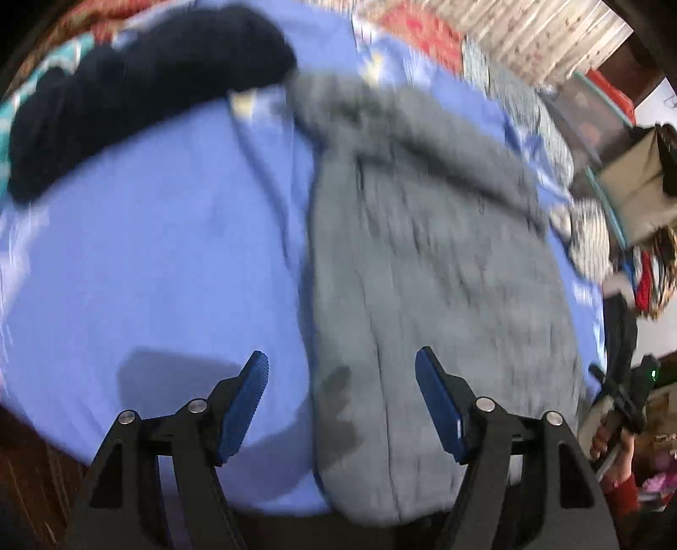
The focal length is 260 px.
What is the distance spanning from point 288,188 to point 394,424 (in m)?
0.237

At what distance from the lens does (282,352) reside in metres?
0.190

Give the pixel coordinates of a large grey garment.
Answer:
(444, 271)

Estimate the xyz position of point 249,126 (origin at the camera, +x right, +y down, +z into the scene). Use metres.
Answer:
(-0.111, -0.201, 0.266)

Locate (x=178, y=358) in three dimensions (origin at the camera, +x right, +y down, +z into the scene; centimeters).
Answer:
(-12.0, 5.4, 16.2)

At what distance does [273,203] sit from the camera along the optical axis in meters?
0.230

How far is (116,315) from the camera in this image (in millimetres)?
156

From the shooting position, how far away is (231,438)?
0.218 ft

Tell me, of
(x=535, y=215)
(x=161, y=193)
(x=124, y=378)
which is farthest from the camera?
(x=535, y=215)

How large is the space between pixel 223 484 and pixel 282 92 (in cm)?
48.6

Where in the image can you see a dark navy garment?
(139, 89)

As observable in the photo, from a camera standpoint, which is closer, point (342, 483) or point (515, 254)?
point (342, 483)

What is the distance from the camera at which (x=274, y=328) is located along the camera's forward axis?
195mm

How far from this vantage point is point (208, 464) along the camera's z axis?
48mm

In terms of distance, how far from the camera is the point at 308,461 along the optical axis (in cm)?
16.3

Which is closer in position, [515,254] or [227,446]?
[227,446]

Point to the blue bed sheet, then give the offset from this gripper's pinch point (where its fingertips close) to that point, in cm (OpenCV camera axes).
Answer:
(169, 254), offset (-14.6, -6.3, 5.8)

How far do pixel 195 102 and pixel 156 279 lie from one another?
25.5 cm

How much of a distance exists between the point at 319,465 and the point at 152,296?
0.611ft

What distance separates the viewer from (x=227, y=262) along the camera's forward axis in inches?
7.89
